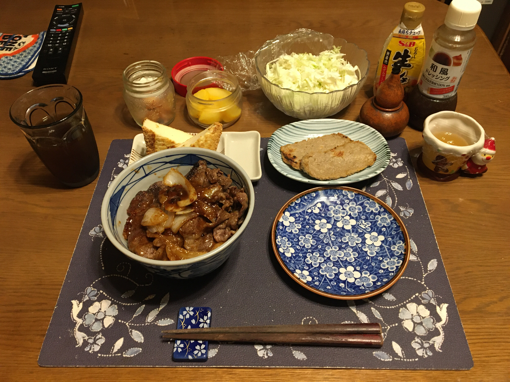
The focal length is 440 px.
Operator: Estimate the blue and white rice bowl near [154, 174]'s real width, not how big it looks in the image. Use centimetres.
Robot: 15.9cm
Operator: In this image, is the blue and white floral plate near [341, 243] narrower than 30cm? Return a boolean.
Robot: true
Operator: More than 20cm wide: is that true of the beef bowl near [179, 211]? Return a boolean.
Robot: false
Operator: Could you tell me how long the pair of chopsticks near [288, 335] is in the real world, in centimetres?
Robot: 21.0cm
